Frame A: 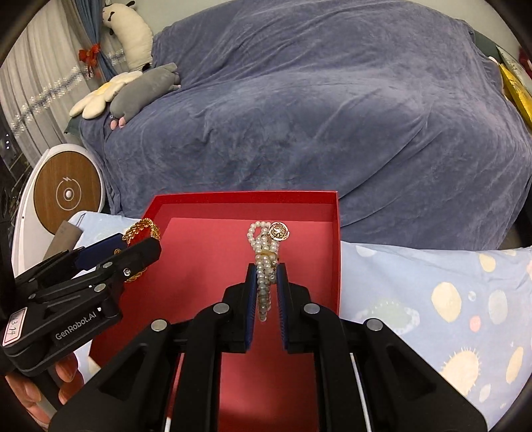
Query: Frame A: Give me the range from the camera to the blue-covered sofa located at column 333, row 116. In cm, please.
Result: 48.3
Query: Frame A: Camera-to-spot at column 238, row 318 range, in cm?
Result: 7.6
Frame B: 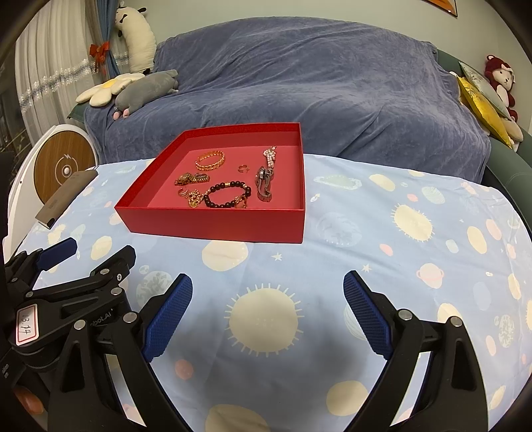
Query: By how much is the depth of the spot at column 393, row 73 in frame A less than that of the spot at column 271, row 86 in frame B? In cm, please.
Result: 30.0
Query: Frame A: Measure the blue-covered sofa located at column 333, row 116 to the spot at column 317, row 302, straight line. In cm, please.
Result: 48.0
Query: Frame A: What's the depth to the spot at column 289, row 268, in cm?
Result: 20.9
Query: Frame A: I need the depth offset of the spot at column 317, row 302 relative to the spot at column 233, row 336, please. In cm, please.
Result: 11.0
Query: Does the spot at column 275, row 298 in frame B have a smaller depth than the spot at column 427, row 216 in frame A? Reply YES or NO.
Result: YES
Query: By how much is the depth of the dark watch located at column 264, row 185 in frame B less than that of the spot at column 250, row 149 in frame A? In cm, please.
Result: 32.0
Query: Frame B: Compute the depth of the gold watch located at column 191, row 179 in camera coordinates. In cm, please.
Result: 31.7
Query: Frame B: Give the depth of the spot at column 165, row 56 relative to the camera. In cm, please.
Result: 103.8
